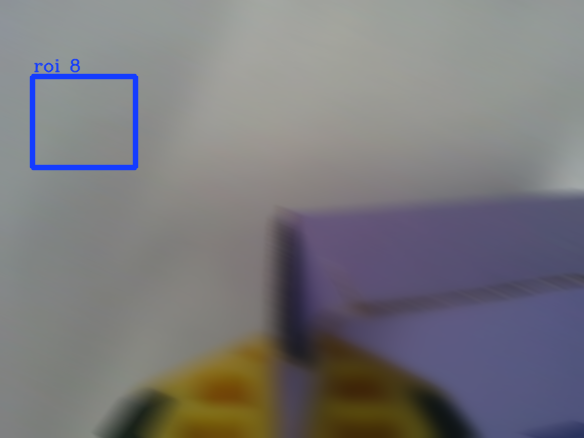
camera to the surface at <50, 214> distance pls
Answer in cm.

Approx. 21.6 centimetres

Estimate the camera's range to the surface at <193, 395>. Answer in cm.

Approx. 6.3 centimetres

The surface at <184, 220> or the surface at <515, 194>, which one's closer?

The surface at <515, 194>

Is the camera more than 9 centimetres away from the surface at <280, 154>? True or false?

True

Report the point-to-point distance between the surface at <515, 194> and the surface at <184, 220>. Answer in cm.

Approx. 17.4 centimetres

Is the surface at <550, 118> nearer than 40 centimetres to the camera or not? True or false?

True

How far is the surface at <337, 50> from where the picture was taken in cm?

Approx. 19.0 centimetres

